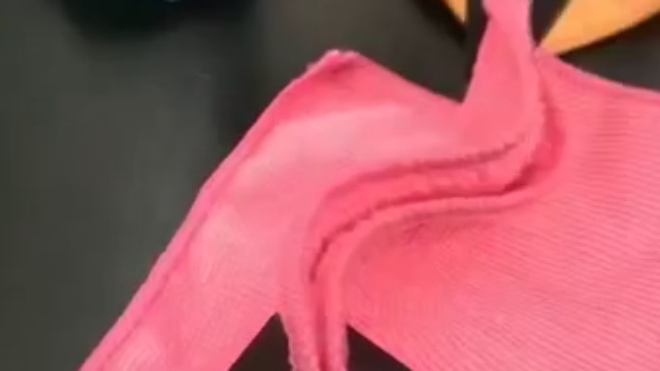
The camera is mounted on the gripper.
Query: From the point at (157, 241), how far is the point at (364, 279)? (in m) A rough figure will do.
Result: 0.06 m
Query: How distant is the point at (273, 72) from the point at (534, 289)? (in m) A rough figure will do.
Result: 0.11 m
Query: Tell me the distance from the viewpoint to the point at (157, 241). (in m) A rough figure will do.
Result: 0.17 m
